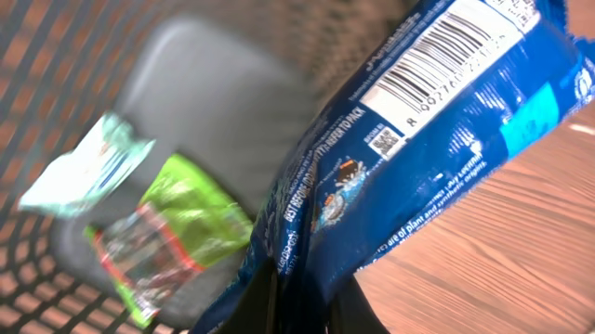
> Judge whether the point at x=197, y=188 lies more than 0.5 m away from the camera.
Nope
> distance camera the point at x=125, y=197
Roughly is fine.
38 cm
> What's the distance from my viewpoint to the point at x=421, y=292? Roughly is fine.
42 cm
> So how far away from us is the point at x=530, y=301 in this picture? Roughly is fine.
42 cm
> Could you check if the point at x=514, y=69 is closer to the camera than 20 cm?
Yep
